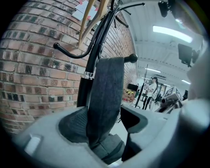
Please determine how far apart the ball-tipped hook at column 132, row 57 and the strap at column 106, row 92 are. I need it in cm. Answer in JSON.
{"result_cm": 8.9}
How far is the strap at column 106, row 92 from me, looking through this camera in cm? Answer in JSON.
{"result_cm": 8.4}
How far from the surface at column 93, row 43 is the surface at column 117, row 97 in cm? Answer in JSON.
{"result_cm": 18.5}
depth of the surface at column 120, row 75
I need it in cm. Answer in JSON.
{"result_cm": 8.5}
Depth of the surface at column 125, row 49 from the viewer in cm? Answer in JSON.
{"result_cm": 93.0}
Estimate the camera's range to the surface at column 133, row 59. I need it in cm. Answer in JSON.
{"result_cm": 9.1}
